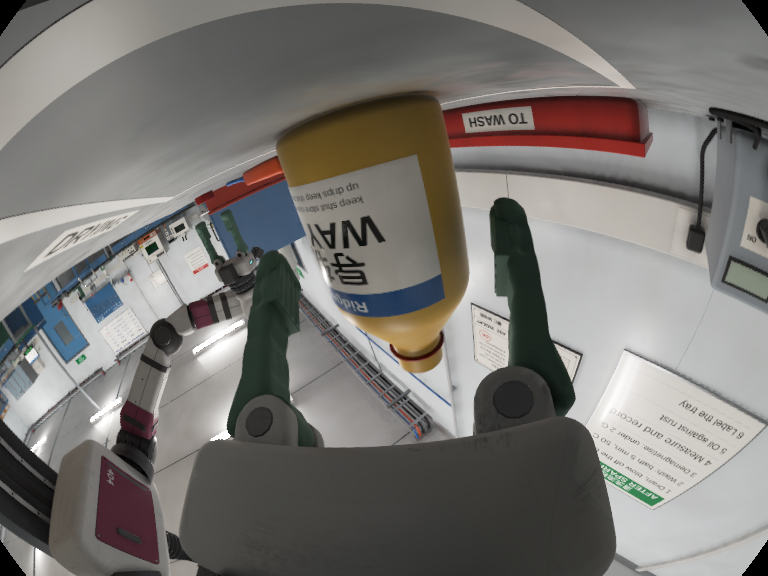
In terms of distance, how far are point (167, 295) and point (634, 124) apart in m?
6.646

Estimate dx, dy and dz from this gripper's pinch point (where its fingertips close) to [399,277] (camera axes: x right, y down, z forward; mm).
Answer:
(5, 16, -15)

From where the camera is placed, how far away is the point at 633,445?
1.668 ft

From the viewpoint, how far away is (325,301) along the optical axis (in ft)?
10.077

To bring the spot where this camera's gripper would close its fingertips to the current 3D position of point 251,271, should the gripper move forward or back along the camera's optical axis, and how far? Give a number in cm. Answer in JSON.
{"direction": "forward", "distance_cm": 40.3}

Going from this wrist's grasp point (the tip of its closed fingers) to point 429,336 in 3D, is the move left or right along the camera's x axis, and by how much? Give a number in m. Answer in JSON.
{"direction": "right", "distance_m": 0.025}

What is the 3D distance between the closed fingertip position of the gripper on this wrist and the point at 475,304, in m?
0.856

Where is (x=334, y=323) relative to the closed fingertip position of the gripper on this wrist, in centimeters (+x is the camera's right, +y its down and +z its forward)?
(-60.0, 45.0, 316.1)

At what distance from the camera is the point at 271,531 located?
0.032 metres

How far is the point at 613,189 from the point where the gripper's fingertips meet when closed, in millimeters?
491

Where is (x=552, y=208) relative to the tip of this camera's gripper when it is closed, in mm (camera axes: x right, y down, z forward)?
(351, -146, 355)

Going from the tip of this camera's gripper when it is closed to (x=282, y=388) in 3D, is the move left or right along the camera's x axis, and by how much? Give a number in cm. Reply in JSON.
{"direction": "left", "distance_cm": 3.6}

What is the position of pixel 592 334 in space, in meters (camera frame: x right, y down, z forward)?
(0.535, 0.119, 0.563)

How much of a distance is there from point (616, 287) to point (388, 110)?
63.5cm

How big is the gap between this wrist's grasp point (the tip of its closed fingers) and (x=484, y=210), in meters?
0.650

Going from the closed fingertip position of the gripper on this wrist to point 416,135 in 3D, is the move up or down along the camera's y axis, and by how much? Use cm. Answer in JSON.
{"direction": "up", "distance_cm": 3.8}

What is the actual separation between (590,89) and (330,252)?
0.609ft

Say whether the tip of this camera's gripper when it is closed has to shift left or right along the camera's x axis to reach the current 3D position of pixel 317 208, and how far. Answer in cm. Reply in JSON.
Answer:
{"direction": "left", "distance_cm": 2.9}

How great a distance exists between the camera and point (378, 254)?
4.46 inches

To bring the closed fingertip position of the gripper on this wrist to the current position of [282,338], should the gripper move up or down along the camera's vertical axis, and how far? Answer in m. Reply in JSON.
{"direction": "down", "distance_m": 0.041}
